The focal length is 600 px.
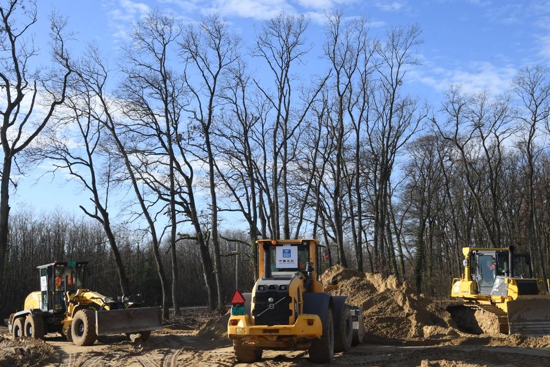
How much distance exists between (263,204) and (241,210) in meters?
1.58

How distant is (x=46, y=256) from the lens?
145ft

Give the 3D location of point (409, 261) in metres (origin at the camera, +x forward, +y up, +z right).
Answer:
(47.66, -6.23, 10.72)

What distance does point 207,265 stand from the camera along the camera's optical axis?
2994 centimetres

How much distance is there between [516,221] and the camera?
4539 cm

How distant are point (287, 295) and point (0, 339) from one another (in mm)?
12037

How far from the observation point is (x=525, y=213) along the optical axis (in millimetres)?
44502

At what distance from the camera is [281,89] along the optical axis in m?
32.9

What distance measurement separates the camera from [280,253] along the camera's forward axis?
13.2 metres

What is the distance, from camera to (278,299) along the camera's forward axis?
11.9m

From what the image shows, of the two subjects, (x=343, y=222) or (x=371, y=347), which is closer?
(x=371, y=347)

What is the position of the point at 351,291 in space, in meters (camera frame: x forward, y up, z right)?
(20.35, -3.68, 2.59)

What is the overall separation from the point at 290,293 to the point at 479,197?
115 ft

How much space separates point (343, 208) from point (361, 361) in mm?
28039

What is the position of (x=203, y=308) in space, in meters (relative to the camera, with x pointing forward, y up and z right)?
(41.99, -8.81, -5.05)

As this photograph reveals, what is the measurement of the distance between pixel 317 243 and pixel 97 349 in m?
6.83

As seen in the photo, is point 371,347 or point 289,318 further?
point 371,347

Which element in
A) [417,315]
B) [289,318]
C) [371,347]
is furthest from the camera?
[417,315]

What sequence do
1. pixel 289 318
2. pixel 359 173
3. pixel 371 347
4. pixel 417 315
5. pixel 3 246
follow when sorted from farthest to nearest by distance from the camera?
pixel 359 173 > pixel 3 246 > pixel 417 315 > pixel 371 347 > pixel 289 318

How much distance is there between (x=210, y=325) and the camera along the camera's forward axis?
67.2 feet

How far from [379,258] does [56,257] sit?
78.5ft

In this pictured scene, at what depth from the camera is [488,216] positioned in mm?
45684

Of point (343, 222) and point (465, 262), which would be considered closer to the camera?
point (465, 262)
